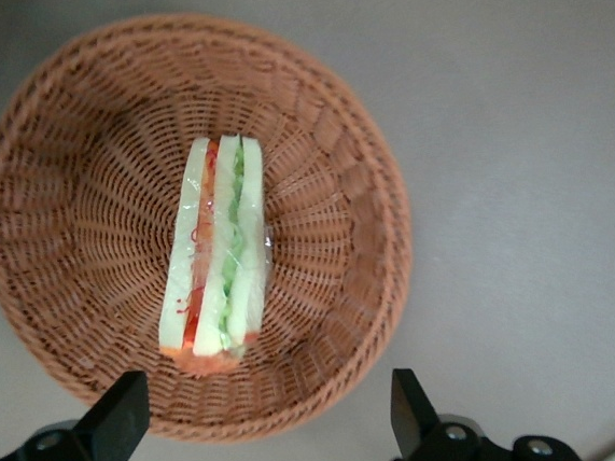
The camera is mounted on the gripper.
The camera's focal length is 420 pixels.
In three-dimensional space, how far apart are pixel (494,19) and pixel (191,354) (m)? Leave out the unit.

0.291

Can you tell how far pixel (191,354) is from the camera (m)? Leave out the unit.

0.210

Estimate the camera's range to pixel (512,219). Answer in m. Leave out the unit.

0.311

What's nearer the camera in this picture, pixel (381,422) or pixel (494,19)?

pixel (494,19)

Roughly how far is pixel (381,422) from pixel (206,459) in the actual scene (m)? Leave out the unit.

0.161

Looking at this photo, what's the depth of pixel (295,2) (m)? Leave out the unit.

0.296

